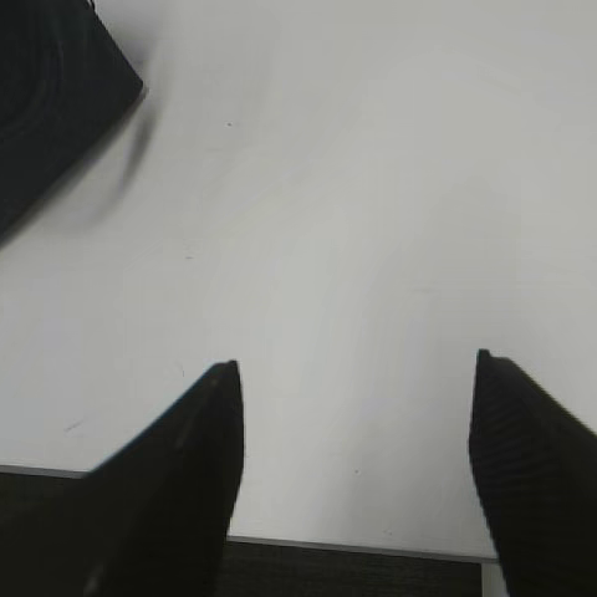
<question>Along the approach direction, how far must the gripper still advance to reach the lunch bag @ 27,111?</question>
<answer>About 28.6 centimetres.</answer>
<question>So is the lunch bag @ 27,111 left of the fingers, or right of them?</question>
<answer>It's left for the lunch bag @ 27,111.</answer>
